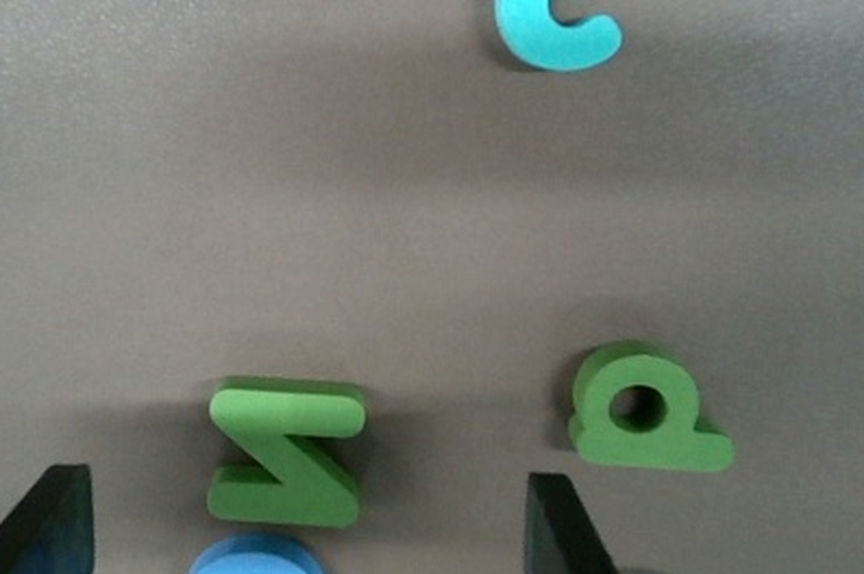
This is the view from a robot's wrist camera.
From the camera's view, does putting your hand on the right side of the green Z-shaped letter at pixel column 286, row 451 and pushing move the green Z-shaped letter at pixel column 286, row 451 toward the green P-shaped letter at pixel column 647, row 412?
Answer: no
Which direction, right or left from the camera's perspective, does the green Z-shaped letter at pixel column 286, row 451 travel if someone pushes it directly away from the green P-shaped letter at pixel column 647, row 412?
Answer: left
